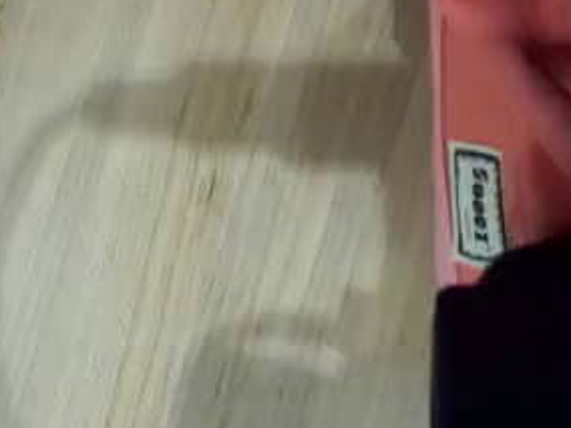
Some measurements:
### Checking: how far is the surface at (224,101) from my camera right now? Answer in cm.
Its depth is about 25.4 cm.

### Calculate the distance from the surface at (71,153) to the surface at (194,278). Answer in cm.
Best guess: 5.8 cm.

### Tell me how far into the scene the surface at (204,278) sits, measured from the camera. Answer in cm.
Around 25.8 cm.

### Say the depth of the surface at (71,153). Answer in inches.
It's roughly 10.3 in from the lens.

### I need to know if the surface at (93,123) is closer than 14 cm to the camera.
Nope.

